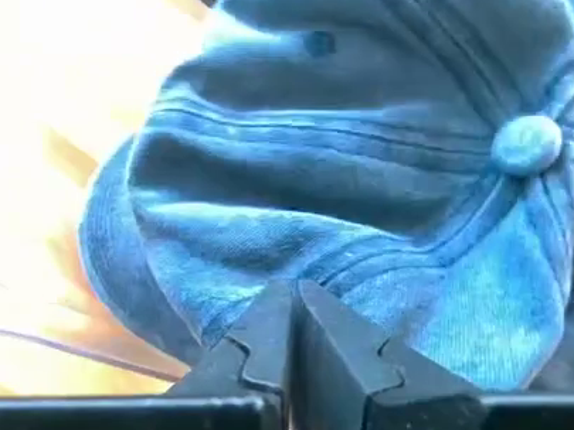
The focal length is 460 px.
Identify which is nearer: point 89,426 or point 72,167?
point 89,426

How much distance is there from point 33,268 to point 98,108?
93mm

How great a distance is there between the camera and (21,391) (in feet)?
0.696

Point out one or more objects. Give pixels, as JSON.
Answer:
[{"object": "top button", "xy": [527, 143]}]

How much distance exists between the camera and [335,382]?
0.236 feet

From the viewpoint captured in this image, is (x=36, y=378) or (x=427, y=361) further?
(x=36, y=378)

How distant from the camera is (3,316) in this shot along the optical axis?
215mm

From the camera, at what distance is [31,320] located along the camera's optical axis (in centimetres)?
21.9

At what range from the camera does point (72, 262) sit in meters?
0.232

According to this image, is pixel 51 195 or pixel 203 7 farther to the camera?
pixel 203 7

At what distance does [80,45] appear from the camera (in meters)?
0.253

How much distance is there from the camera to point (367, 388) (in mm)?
60

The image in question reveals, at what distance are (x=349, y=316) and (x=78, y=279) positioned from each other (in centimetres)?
19.0

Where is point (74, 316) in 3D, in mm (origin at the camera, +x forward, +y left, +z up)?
(227, 108, -52)

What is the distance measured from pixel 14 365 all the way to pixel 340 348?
0.676 ft

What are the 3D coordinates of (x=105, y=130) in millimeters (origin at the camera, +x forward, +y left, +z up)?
(249, 101, 47)

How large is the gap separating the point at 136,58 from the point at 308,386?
0.768ft

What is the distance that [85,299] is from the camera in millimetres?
231
